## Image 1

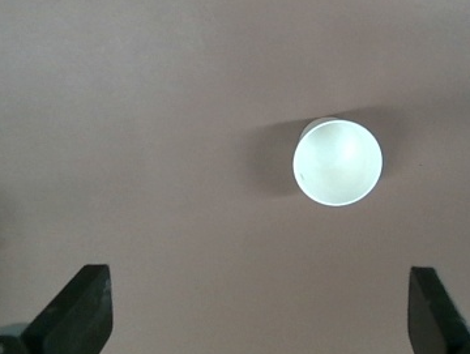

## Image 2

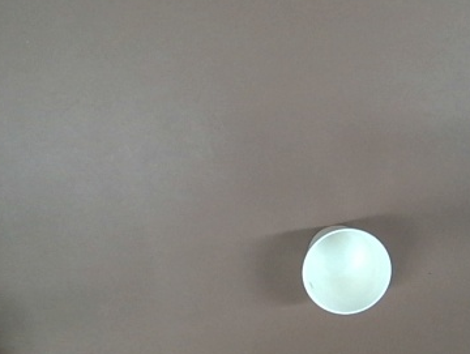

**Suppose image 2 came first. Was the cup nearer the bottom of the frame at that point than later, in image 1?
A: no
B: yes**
B: yes

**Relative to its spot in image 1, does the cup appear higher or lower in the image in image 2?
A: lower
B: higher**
A: lower

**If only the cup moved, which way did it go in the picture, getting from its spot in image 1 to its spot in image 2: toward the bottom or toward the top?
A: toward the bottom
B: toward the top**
A: toward the bottom

